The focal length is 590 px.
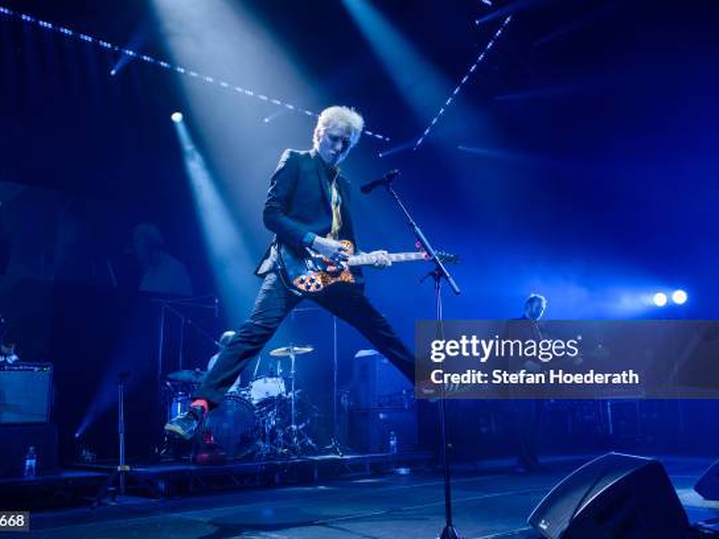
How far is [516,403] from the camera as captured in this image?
7254 millimetres

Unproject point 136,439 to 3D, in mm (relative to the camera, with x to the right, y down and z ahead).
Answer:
(-3143, 2397, 8255)

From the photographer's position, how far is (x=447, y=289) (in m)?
11.1

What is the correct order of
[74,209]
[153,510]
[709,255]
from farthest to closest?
[709,255], [74,209], [153,510]

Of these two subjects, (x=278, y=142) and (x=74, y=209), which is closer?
(x=74, y=209)

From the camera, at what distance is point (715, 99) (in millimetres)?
9243

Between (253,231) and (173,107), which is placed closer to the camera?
(173,107)

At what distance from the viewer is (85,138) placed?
26.8ft

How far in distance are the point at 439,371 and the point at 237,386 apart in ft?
18.5

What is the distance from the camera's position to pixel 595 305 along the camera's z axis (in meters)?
13.0

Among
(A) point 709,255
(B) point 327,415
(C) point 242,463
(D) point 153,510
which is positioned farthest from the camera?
(A) point 709,255

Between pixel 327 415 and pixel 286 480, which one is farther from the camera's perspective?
pixel 327 415

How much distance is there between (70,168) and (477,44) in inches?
232

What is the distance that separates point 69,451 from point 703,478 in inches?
281

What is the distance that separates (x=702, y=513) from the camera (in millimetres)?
3752

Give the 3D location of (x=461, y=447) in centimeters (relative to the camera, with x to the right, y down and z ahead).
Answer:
(162, 282, 942)

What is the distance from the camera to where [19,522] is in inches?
172

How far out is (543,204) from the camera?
1149cm

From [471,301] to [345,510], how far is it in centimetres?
779

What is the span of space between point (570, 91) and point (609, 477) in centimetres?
806

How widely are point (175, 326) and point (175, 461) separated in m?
2.58

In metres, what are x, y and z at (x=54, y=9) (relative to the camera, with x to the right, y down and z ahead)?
(-3.34, -2.85, 6.39)

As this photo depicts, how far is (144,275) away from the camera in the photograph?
8.80 m
